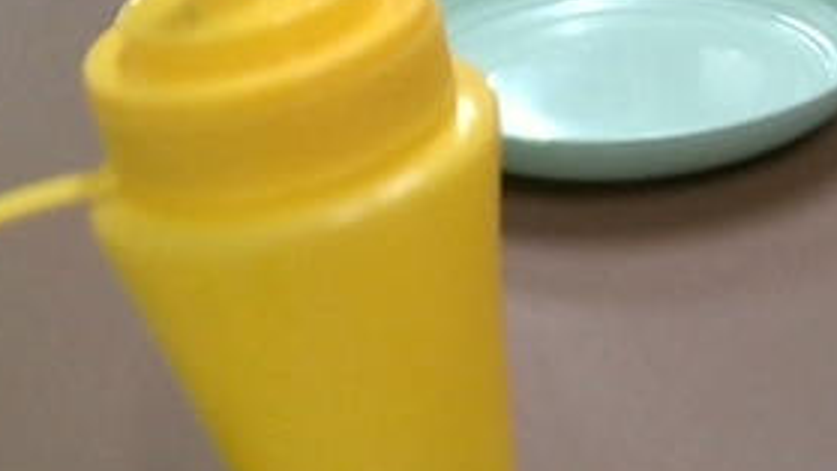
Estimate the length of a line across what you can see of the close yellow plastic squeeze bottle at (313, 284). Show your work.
Actual size ~ 3.8 cm
Endpoints: (141, 311), (500, 257)
Size in the image = sqrt((500 - 141)**2 + (311 - 257)**2) = 363 px
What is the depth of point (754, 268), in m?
0.330
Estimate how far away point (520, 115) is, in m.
0.418
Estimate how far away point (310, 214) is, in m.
0.108
